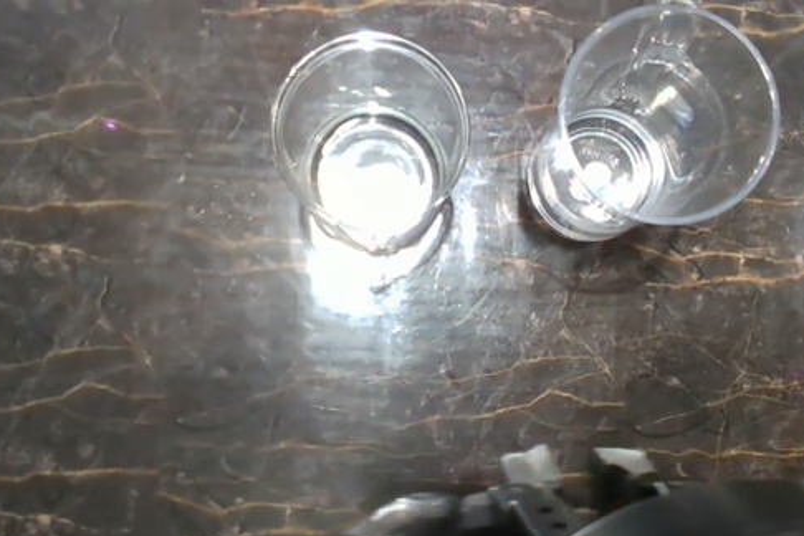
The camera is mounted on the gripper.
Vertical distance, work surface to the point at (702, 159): 8.6 cm
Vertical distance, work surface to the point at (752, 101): 12.2 cm
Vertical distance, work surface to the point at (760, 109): 12.5 cm
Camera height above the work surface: 42.6 cm
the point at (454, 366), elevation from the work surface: 0.0 cm
